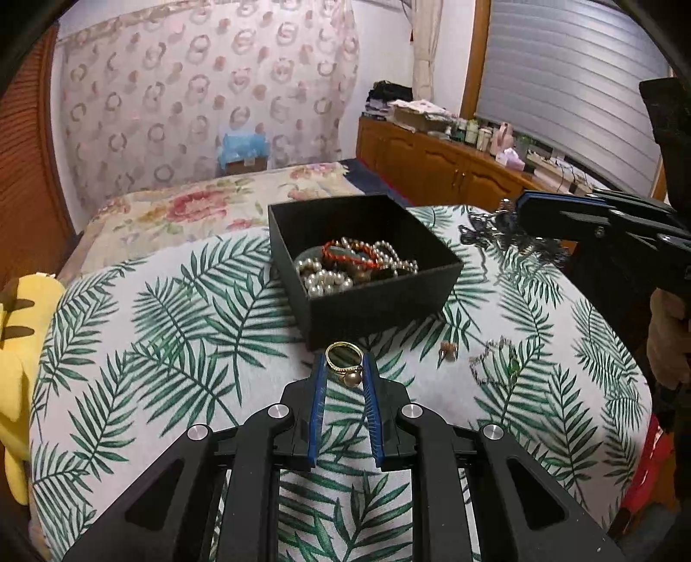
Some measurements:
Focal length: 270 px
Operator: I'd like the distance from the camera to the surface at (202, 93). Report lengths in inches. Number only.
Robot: 48.8
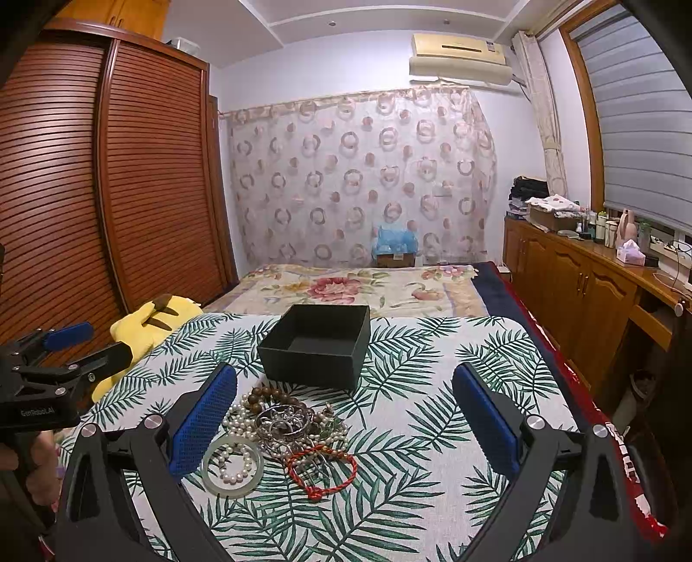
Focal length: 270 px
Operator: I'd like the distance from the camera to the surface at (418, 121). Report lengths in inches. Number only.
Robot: 70.4
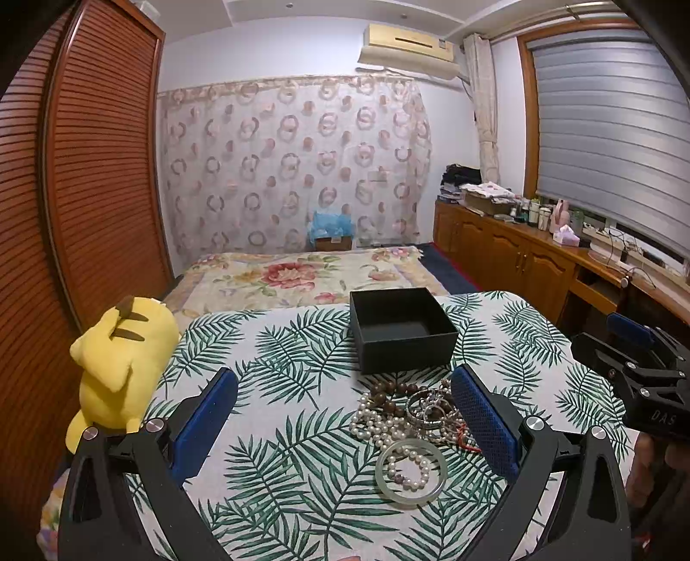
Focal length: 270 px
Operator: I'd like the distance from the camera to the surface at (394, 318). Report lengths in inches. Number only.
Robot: 17.0
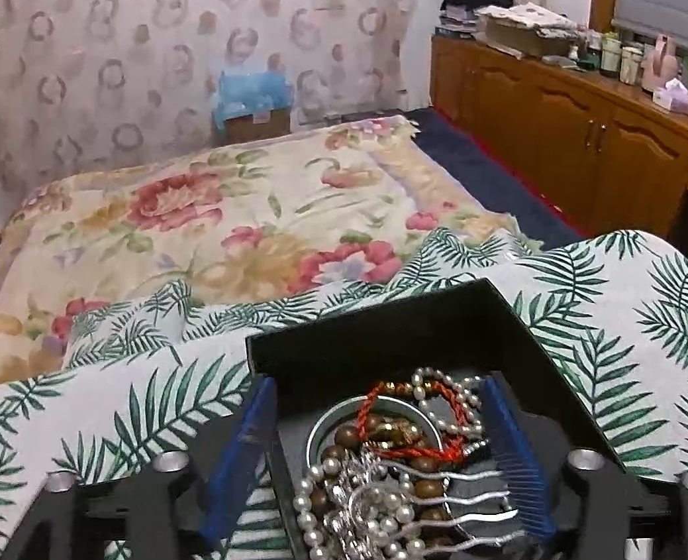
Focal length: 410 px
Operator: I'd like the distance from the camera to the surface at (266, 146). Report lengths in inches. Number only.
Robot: 47.6
